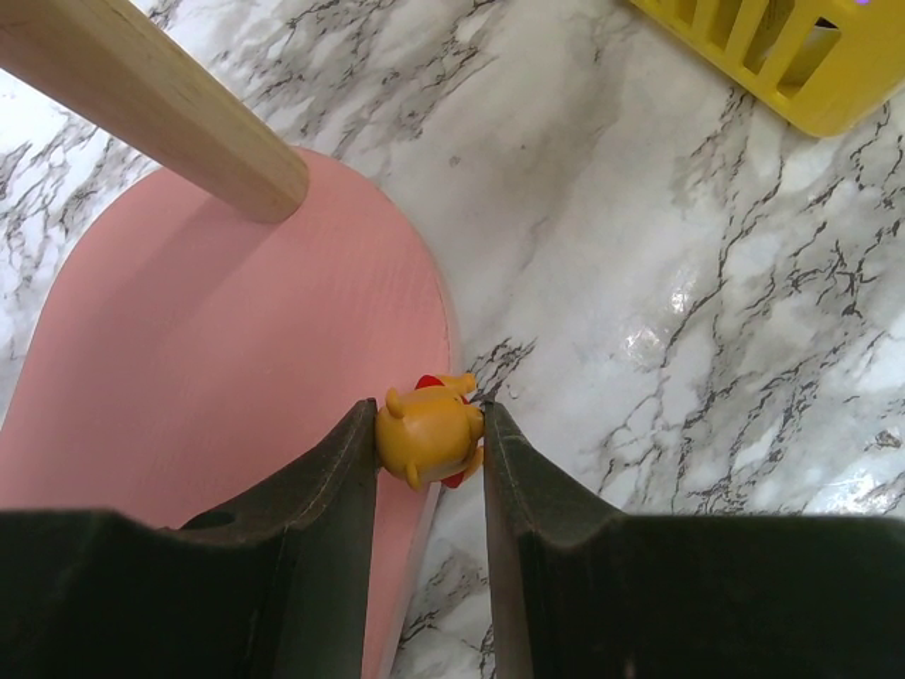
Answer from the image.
How far off are the gripper fingertips from the small yellow toy at (429, 427)? Use mm. A rough figure will do.

18 mm.

